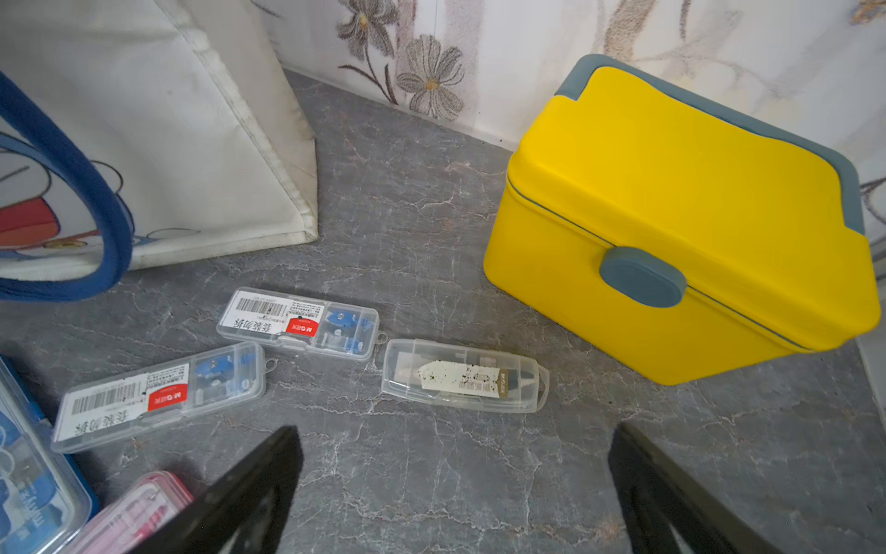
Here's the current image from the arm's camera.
- If the yellow box near [678, 233] were pushed a little toward the right edge of the frame, would it get farther from the centre?
= yes
- Suppose you trimmed away the right half of the picture. Would most of the blue handle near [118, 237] remain?
= yes
